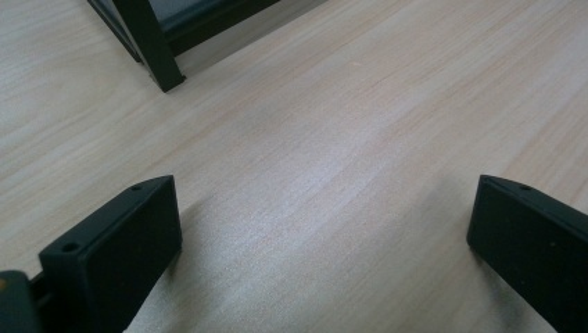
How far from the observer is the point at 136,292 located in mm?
73

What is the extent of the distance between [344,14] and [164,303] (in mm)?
174

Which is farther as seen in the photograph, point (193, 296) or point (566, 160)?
point (566, 160)

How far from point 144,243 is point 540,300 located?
96 millimetres

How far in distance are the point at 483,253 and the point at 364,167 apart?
0.183 feet

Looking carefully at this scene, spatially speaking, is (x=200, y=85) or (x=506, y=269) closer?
(x=506, y=269)

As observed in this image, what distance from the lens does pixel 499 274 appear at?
0.081 m

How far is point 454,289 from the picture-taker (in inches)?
4.17

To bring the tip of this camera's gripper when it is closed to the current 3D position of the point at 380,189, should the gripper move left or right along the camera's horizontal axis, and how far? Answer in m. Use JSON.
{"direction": "right", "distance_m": 0.027}

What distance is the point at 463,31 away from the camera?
0.564ft

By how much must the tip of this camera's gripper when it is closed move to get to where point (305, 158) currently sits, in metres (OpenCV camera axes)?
(-0.004, -0.011, 0.019)

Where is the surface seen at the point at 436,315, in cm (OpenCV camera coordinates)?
(4.9, 5.2, 10.4)

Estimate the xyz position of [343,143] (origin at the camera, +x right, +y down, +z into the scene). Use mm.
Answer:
(22, -10, 136)

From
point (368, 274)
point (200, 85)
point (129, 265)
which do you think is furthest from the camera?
point (200, 85)

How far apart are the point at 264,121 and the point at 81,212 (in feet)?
0.269

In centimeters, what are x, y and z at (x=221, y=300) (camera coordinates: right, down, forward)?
(-2.6, 4.8, 10.8)

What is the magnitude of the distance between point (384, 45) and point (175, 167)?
0.128m

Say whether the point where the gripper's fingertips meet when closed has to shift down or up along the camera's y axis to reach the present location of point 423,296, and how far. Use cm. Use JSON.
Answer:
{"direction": "down", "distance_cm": 3.9}

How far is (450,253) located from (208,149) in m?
0.105

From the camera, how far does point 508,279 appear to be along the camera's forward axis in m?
0.078

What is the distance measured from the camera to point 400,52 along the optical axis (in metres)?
0.164

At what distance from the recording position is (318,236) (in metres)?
0.118

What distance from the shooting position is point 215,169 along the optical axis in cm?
13.2

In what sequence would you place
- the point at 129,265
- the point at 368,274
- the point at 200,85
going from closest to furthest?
the point at 129,265 < the point at 368,274 < the point at 200,85

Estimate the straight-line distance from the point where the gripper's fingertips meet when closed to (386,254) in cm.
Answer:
3.6

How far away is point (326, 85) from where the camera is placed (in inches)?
6.05

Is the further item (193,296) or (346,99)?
(346,99)
